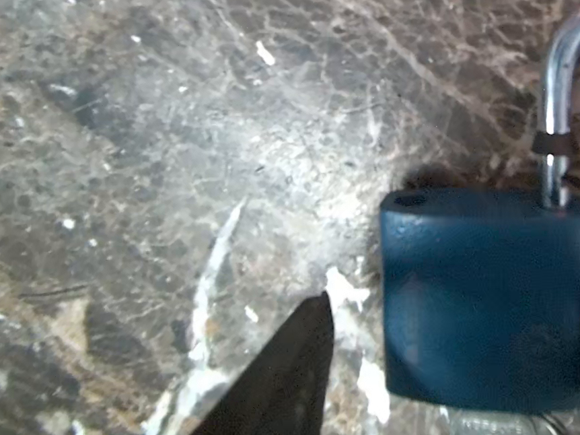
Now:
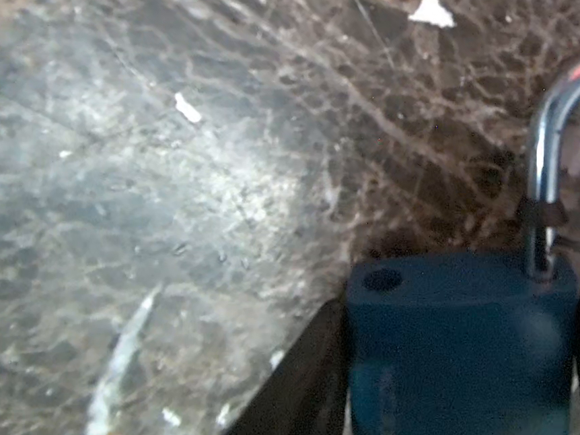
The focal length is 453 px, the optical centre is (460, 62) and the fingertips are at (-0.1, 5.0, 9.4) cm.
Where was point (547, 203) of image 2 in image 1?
[558, 135]
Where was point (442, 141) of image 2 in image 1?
[467, 84]
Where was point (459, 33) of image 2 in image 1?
out of view
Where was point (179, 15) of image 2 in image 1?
out of view
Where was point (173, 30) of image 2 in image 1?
out of view
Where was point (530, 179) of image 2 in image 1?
[543, 114]
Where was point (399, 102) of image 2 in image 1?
[429, 48]
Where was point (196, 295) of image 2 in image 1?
[270, 210]
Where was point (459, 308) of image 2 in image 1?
[471, 219]
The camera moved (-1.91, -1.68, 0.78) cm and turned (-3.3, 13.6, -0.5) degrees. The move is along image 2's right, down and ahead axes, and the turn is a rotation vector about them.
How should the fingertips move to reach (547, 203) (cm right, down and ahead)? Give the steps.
Same point in image 1: (558, 135)
Lens distortion: small
Corrected for the turn = (558, 135) rotated by (3.3, -13.6, 0.5) degrees = (448, 107)
Disparity in x = 448 - 547 = -99 px
Pixels from centre = 448 - 460 = -12 px
Depth = (focal length · move right - pixels from centre · move ahead) / disparity = (453 · (-1.91) - (-12) · 0.78) / (-99) = (-865.23 - (-9.36)) / (-99) = -855.87 / (-99) = 8.6 cm
Right of the camera ≈ 1.7 cm
Down from the camera ≈ 2.5 cm
Offset = (right, down, depth) - fingertips = (1.7, 2.5, 8.6) - (-0.1, 5.0, 9.4) = (1.8, -2.5, -0.8) cm
If I closed now, would that point be between the fingertips? no
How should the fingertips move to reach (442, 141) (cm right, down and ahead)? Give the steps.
Same point in image 1: (467, 84)
Lens distortion: small
Corrected for the turn = (467, 84) rotated by (3.3, -13.6, 0.5) degrees = (358, 58)
Disparity in x = 358 - 442 = -84 px
Pixels from centre = 358 - 460 = -102 px
Depth = (focal length · move right - pixels from centre · move ahead) / disparity = (453 · (-1.91) - (-102) · 0.78) / (-84) = (-865.23 - (-79.56)) / (-84) = -785.67 / (-84) = 9.4 cm
Right of the camera = (x - centre x) · depth / focal length = (442 - 460) · 9.4 / 453 = -0.4 cm
Down from the camera = (y - centre y) · depth / focal length = (141 - 62) · 9.4 / 453 = 1.6 cm
Offset = (right, down, depth) - fingertips = (-0.4, 1.6, 9.4) - (-0.1, 5.0, 9.4) = (-0.3, -3.4, 0.0) cm
If I closed now, would that point be between the fingertips? no
